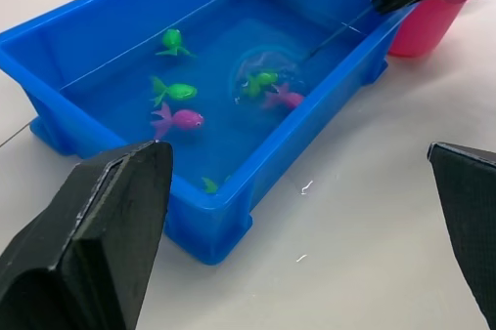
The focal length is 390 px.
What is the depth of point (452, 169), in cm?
8.7
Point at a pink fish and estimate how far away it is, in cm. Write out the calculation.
Pixel: (186, 120)
Endpoints: (151, 123), (194, 112)
Size in pixels = √((194 - 151)² + (123 - 112)²) = 44 px
Physical size ≈ 3.2 cm
Distance = focal length · physical size / size in pixels = 390 · 3.2 / 44 = 28.4 cm
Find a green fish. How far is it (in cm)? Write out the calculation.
Pixel: (179, 92)
Endpoints: (154, 91), (196, 87)
Size in pixels = √((196 - 154)² + (91 - 87)²) = 42 px
Physical size ≈ 3.2 cm
Distance = focal length · physical size / size in pixels = 390 · 3.2 / 42 = 29.7 cm
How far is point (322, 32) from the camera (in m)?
0.366
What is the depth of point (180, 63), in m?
0.315
